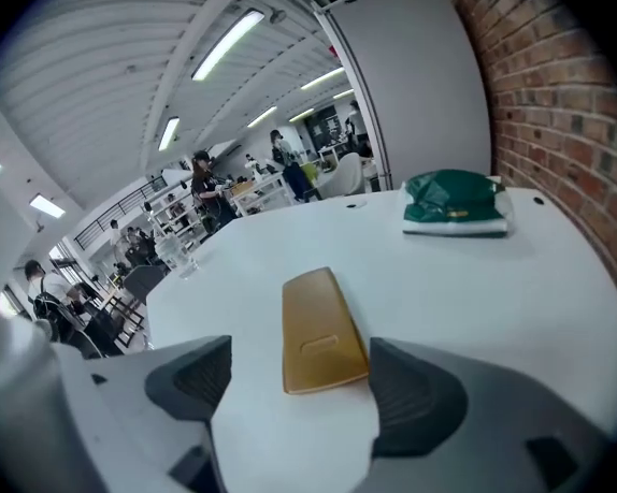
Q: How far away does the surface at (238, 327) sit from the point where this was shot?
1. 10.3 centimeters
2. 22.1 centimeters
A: 2
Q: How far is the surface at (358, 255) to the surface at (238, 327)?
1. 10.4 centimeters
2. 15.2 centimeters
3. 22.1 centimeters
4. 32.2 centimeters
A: 3
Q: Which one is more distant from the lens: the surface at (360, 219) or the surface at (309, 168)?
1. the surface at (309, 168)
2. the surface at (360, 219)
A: 1
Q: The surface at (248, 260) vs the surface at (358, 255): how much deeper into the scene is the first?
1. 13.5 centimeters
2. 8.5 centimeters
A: 1
